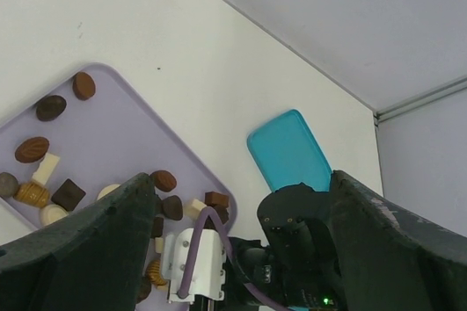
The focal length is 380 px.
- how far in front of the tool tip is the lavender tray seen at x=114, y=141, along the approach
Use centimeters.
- 22.6 cm
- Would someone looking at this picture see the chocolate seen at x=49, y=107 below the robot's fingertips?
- no
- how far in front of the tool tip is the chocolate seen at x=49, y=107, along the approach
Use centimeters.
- 21.7 cm
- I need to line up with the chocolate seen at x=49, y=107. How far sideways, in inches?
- left 8.7 in
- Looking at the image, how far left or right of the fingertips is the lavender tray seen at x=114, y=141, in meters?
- left 0.167 m
